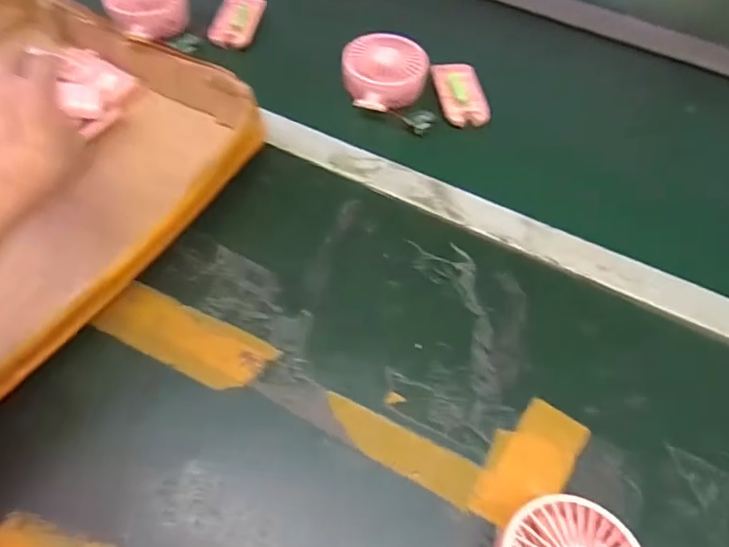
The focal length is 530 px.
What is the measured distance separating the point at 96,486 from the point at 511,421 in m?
0.292

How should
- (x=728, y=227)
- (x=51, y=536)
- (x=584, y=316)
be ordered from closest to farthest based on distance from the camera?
(x=51, y=536), (x=584, y=316), (x=728, y=227)

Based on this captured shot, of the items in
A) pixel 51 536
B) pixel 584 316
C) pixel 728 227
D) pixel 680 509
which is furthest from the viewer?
pixel 728 227

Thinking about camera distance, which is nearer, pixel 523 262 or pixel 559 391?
pixel 559 391

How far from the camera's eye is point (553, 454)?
377 millimetres

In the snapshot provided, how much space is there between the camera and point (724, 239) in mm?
773

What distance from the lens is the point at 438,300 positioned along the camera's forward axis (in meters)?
0.442

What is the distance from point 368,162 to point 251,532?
0.338 metres

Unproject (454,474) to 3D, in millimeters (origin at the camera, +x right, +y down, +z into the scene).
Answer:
(63, 141, 369)

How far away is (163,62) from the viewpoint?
1.676 feet

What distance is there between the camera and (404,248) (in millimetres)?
471

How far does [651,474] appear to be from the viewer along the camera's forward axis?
1.242ft

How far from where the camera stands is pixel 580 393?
1.340ft

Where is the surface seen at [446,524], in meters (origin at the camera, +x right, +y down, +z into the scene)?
(0.054, 0.166, 0.346)

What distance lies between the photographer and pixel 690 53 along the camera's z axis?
0.670 m

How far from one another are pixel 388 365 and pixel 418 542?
0.409 feet

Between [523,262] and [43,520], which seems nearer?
[43,520]

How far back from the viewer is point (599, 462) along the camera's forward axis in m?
0.383

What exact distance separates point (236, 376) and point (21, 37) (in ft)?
1.524

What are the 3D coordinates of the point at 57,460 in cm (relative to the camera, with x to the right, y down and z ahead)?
(-20.7, 12.6, 35.4)

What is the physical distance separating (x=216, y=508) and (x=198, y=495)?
0.015 meters

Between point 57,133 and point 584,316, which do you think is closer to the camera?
point 57,133

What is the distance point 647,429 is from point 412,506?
19.1 centimetres
